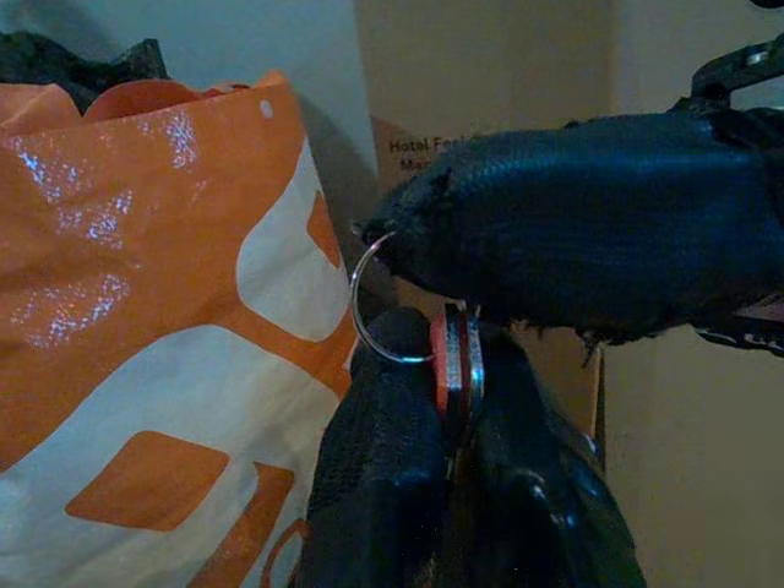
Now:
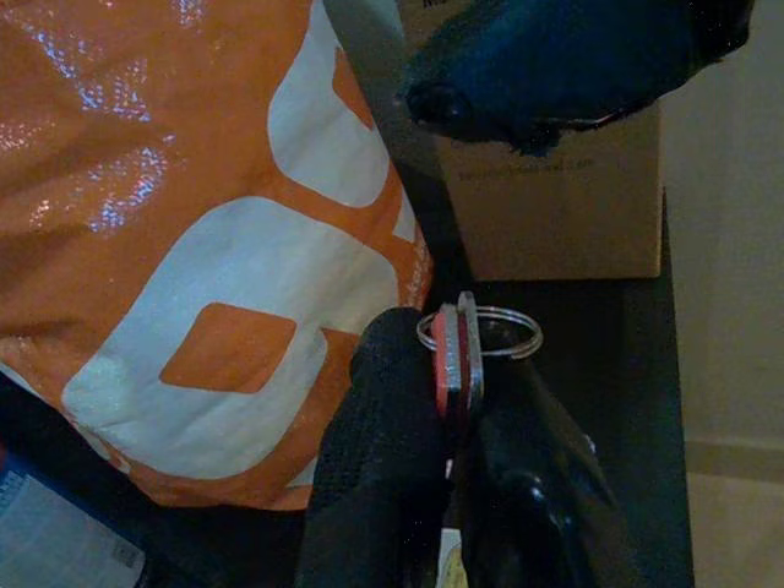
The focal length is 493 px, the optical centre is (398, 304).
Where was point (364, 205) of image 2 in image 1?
[318, 339]
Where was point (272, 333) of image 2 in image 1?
[201, 467]
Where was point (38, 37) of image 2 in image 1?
[30, 164]
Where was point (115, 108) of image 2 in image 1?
[89, 234]
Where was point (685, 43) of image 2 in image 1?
moved
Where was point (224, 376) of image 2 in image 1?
[139, 511]
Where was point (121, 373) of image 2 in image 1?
[23, 500]
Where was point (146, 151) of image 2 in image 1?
[111, 276]
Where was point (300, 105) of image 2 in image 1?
[272, 243]
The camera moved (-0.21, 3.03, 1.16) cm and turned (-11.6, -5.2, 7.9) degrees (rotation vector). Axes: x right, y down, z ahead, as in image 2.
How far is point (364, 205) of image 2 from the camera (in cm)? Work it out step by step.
Same point in image 1: (318, 339)
Lens distortion: small
With the camera's turn undone = (318, 339) rotated by (11.6, 5.2, -7.9) degrees = (362, 247)
Parallax in y = 247 - 205 = 42 px
Pixels from centre = 247 - 304 = -57 px
Depth = (focal length * move down - pixels from centre * move ahead) / parallax = (493 * 3.03 - (-57) * 1.16) / 42 = (1493.79 - (-66.12)) / 42 = 1559.91 / 42 = 37.1 cm
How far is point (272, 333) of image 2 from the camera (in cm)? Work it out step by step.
Same point in image 1: (201, 467)
Lens distortion: small
With the camera's turn undone = (201, 467) rotated by (11.6, 5.2, -7.9) degrees = (275, 379)
Parallax in y = 379 - 333 = 46 px
Pixels from centre = 379 - 304 = 75 px
Depth = (focal length * move down - pixels from centre * move ahead) / parallax = (493 * 3.03 - 75 * 1.16) / 46 = (1493.79 - 87) / 46 = 1406.79 / 46 = 30.6 cm
